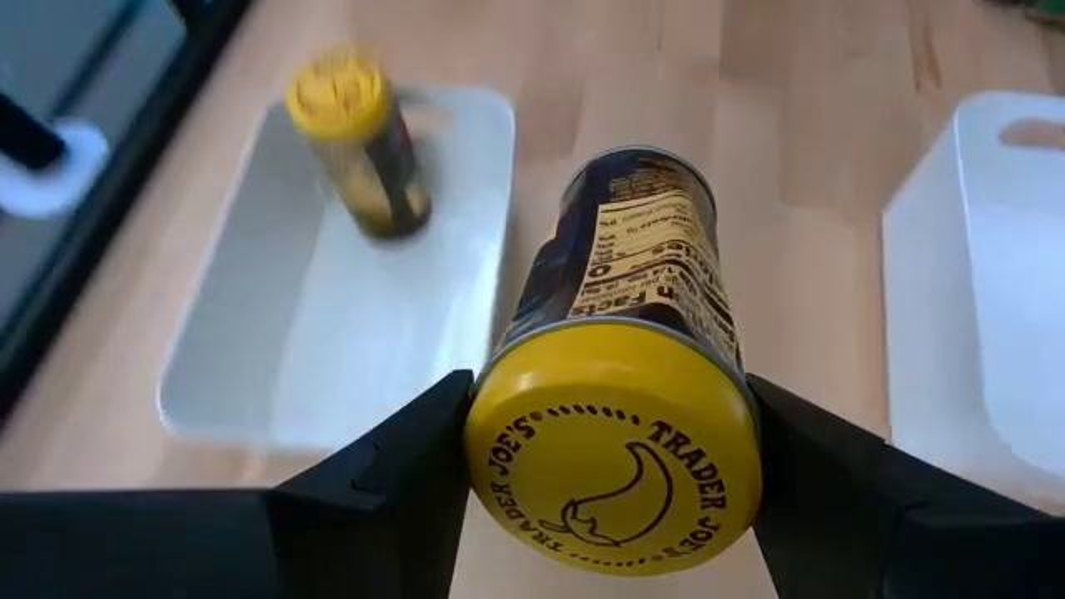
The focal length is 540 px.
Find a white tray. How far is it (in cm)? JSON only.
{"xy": [338, 316], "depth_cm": 32.3}
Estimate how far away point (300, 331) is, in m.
0.320
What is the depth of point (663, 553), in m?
0.087
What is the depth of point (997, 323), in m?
0.309
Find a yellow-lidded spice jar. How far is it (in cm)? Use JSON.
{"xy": [341, 102], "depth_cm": 25.0}
